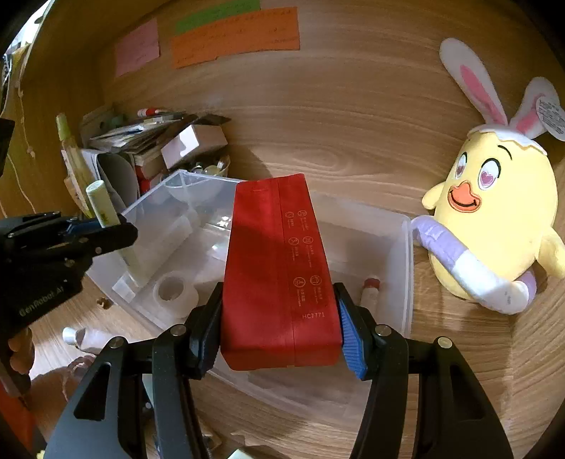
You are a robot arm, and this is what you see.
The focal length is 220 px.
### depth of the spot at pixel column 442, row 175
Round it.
Approximately 9 in.

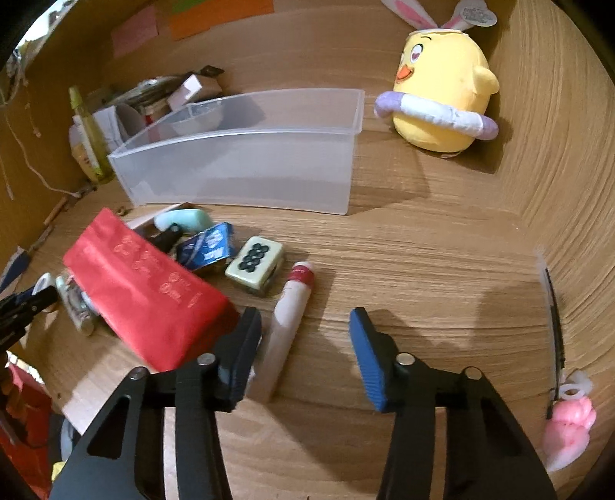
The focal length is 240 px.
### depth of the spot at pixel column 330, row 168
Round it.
Approximately 6 in.

